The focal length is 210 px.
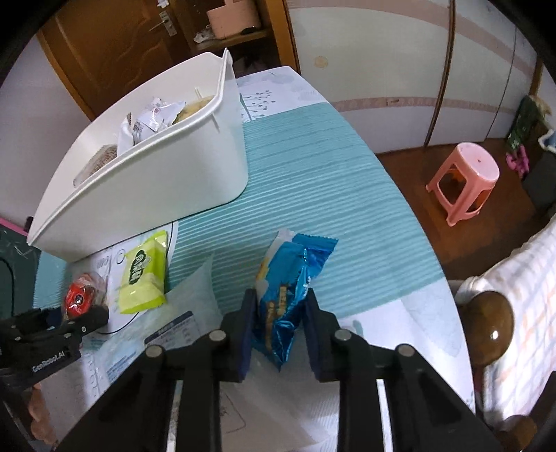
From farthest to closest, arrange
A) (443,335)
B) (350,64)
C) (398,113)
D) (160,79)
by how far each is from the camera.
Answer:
(398,113) → (350,64) → (160,79) → (443,335)

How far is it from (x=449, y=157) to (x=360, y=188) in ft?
2.885

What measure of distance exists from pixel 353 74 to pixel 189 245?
844mm

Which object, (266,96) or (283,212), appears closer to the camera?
(283,212)

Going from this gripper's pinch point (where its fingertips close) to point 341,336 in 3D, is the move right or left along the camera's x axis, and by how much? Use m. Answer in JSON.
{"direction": "right", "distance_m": 0.023}

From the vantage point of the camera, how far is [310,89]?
9.59 inches

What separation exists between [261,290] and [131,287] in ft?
0.310

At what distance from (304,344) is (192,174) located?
130 millimetres

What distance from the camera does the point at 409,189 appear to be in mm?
889

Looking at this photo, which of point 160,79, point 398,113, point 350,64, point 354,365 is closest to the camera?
point 354,365

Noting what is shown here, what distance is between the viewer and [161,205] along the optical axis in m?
0.151

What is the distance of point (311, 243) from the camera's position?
0.360 feet

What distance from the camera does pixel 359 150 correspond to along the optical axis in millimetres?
174

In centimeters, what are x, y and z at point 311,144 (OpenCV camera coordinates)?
(3.2, -9.0, 18.7)

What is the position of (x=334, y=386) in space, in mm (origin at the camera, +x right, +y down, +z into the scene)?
(33, 87, 101)

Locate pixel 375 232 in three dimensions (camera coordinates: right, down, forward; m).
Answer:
(0.068, -0.005, 0.138)

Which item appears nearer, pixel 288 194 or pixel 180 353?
pixel 180 353

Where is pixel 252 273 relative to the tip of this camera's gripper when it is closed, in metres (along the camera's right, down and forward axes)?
(-0.019, -0.013, 0.014)

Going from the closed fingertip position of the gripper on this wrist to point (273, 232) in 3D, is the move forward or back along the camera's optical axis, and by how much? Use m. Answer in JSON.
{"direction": "forward", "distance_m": 0.024}

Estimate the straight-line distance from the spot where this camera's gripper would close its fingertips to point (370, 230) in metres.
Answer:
0.078

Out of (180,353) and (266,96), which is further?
(266,96)

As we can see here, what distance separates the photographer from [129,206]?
0.140 meters

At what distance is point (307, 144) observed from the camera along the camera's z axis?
18.8 centimetres

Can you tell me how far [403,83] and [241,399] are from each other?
3.562 ft

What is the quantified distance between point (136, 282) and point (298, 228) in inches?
4.86

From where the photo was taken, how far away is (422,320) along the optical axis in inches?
4.14

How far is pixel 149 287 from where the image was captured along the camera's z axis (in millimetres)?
121
